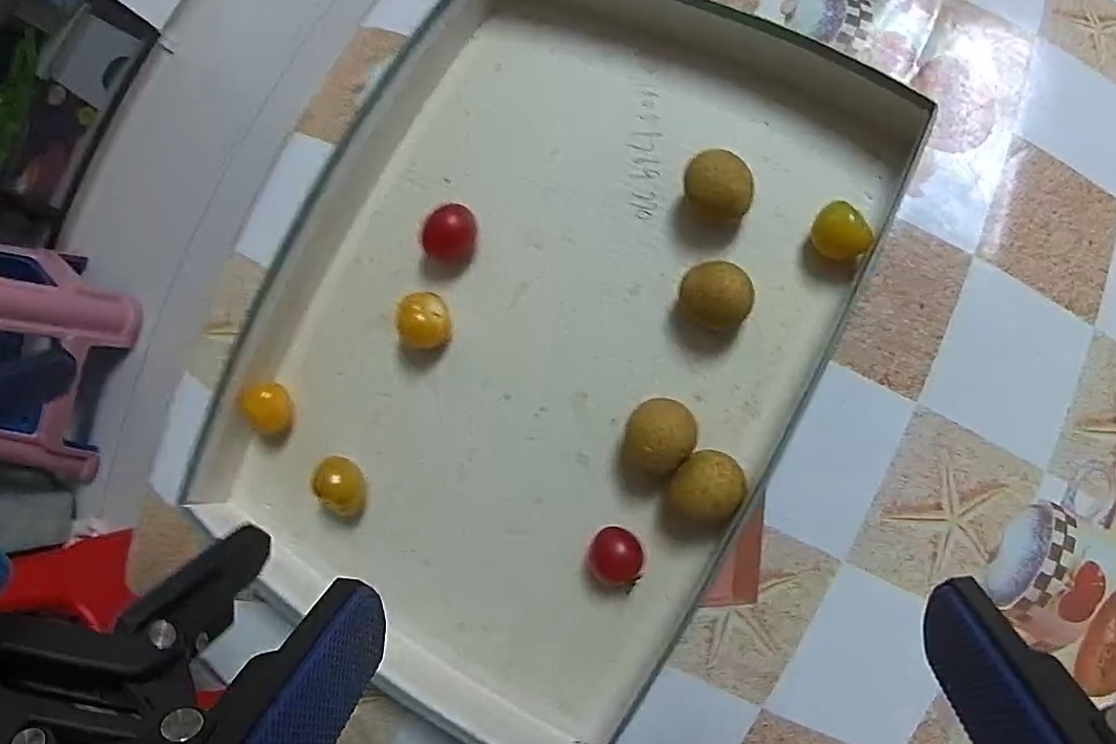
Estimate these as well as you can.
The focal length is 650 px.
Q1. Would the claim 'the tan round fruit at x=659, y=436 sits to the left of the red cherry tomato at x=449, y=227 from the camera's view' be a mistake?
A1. Yes

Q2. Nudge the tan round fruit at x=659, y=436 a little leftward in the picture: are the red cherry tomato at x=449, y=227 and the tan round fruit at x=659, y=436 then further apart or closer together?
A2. Closer together

